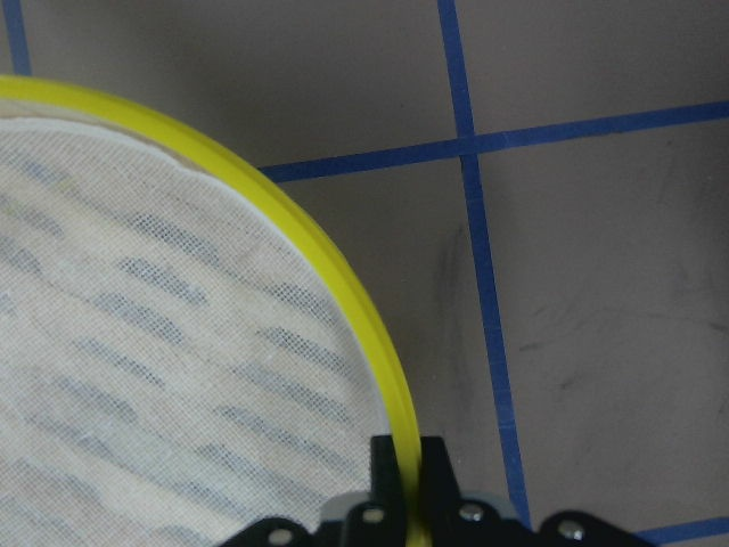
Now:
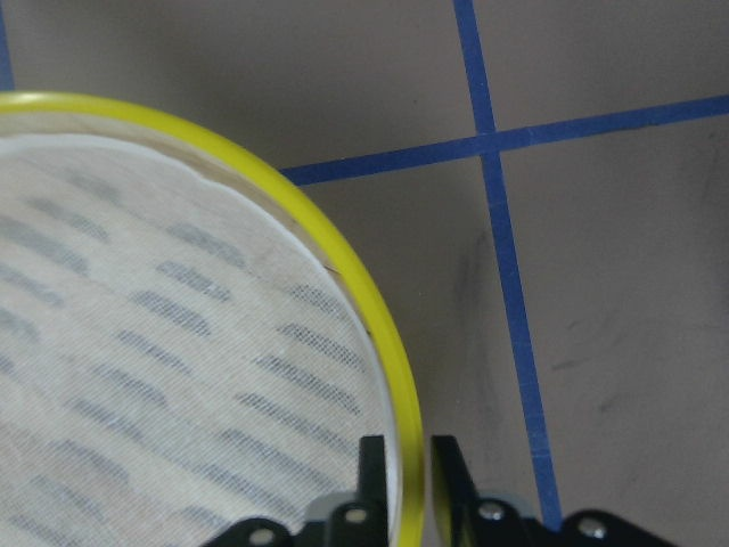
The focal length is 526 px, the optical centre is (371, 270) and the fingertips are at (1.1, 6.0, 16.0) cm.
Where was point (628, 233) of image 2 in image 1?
[591, 229]
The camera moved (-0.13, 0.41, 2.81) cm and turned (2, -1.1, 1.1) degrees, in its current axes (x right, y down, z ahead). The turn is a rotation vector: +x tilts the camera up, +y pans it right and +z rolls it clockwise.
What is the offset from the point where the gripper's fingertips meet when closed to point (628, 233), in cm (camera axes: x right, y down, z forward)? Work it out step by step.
In image 1: (591, 229)
Lens distortion: small
Without the rotation = (591, 229) rotated by (-2, 1.1, -1.1) degrees = (602, 243)
Parallax in x = 602 - 628 = -26 px
Pixels from centre = 602 - 371 = 231 px
Depth = (focal length × move right - pixels from centre × move ahead) / parallax = (526 × (-0.13) - 231 × 2.81) / (-26) = (-68.38 - 649.11) / (-26) = -717.49 / (-26) = 27.6 cm
Right of the camera = (x - centre x) × depth / focal length = (628 - 371) × 27.6 / 526 = 13.5 cm
Down from the camera = (y - centre y) × depth / focal length = (233 - 270) × 27.6 / 526 = -1.9 cm
From the fingertips = (right, down, depth) - fingertips = (13.5, -1.9, 27.6) - (1.1, 6.0, 16.0) = (12.4, -7.9, 11.6) cm
Between the fingers? no
